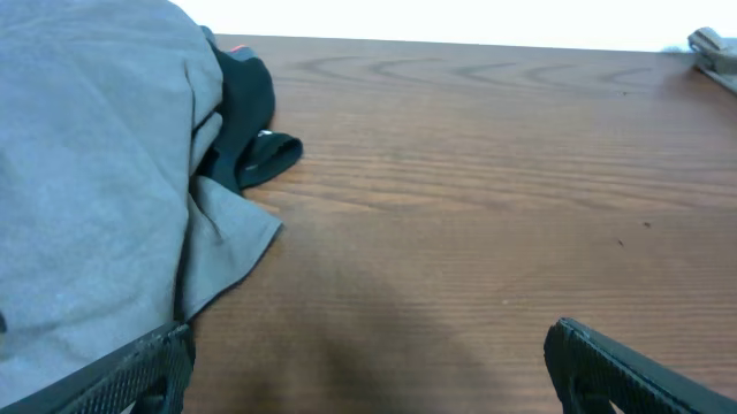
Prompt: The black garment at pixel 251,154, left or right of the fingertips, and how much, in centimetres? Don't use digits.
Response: Left: ten centimetres

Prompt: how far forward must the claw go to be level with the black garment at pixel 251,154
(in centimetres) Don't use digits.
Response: Twenty-one centimetres

